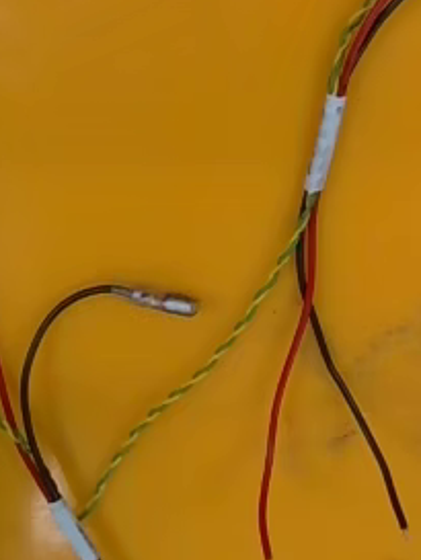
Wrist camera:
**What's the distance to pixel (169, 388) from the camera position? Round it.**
About 22 centimeters.

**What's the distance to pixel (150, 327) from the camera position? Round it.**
About 22 centimeters.

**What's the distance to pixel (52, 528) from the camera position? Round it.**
About 24 centimeters.

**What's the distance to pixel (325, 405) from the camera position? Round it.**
About 22 centimeters.

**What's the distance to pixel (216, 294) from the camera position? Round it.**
About 21 centimeters.

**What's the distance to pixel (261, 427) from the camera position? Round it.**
About 22 centimeters.

